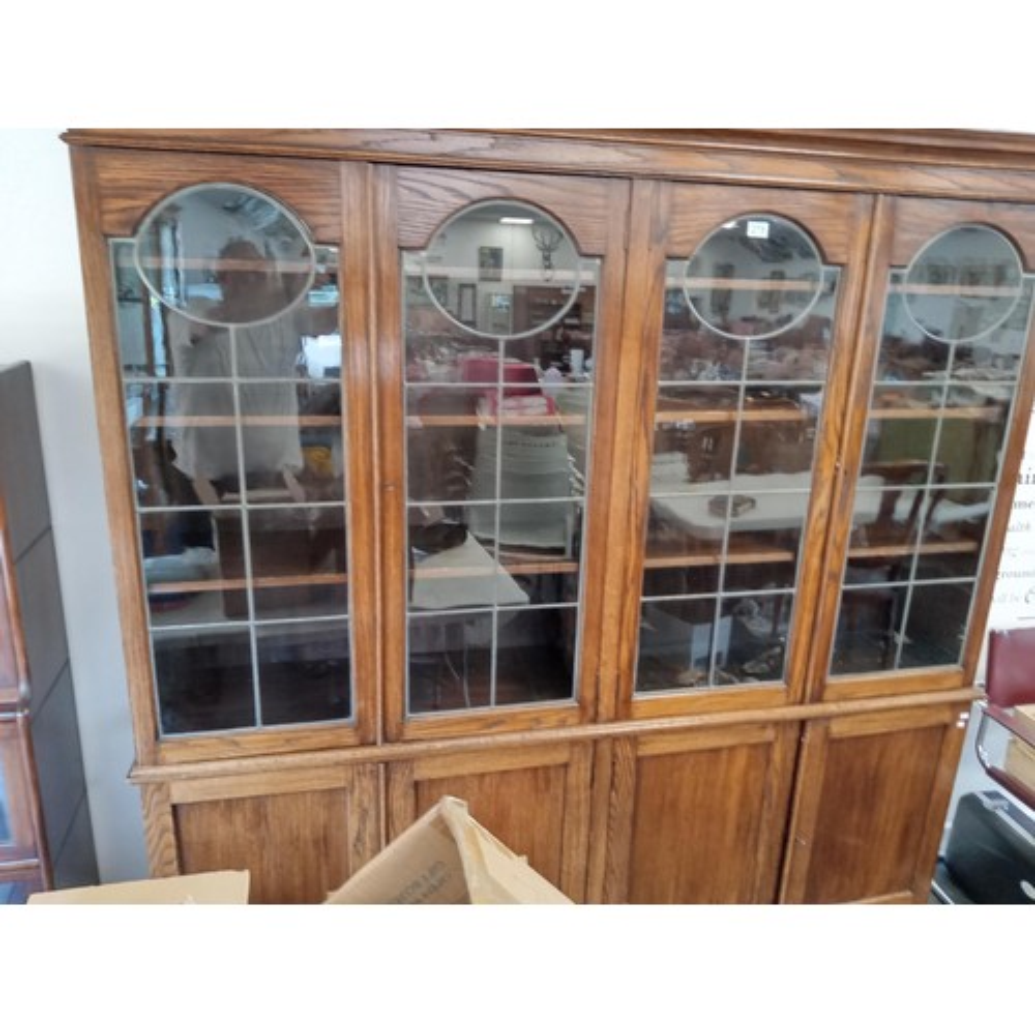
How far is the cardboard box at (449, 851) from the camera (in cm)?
97.9
